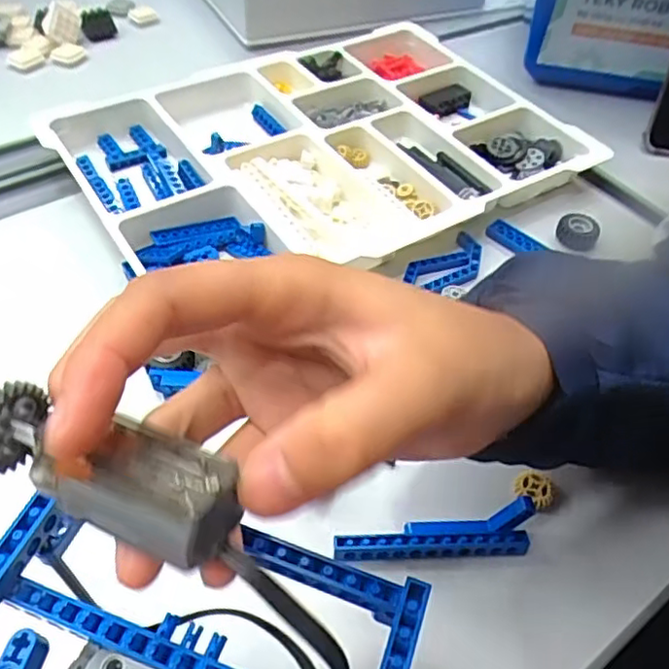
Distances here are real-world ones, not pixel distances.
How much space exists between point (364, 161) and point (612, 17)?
0.917ft

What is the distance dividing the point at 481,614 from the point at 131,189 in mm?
369

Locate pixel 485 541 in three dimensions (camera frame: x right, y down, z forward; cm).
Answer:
(7.4, 10.1, 30.5)

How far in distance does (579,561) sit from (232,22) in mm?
609

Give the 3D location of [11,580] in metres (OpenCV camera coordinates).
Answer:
(-0.098, 0.075, 0.190)

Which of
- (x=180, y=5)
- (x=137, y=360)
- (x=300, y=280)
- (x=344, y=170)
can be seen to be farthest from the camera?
(x=180, y=5)

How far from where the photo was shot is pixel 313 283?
175mm

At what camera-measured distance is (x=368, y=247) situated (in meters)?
0.471

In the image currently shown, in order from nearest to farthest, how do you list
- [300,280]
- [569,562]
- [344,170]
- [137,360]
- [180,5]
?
1. [137,360]
2. [300,280]
3. [569,562]
4. [344,170]
5. [180,5]

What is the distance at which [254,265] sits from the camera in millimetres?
170

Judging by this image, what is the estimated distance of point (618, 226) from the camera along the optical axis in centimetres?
46.9

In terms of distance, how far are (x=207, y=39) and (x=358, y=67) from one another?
0.241 meters

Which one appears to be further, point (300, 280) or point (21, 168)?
point (21, 168)

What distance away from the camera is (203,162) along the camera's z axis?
464 mm

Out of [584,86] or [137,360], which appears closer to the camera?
[137,360]

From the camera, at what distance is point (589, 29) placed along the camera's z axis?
573 millimetres

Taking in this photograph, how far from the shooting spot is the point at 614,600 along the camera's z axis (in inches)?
11.92

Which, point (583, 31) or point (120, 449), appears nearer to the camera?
point (120, 449)

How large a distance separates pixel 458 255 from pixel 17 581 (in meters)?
0.343

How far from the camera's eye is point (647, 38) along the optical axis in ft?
1.858

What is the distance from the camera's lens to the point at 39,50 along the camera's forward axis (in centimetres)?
60.2

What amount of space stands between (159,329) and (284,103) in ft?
1.403

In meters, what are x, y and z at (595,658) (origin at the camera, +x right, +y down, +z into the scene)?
(0.119, 0.148, 0.285)
